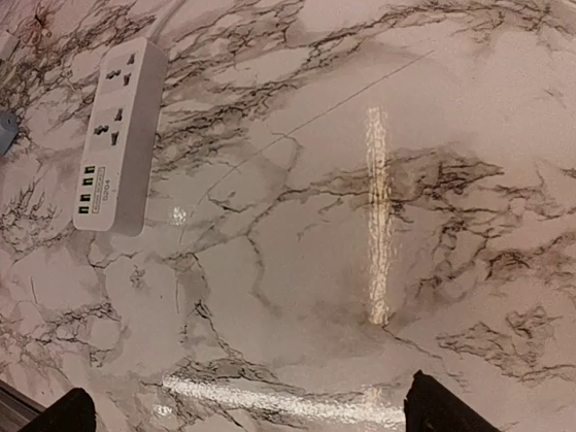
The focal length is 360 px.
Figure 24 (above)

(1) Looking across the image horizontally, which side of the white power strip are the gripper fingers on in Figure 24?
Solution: Right
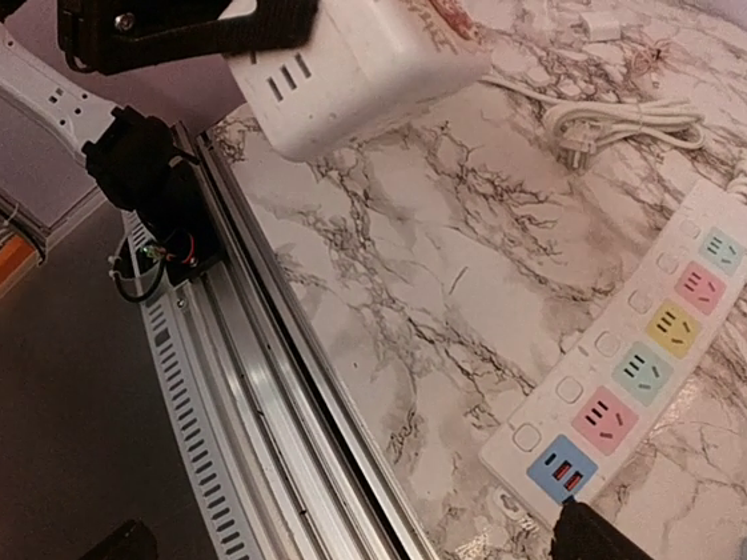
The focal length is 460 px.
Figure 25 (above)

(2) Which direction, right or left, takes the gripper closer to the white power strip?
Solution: Right
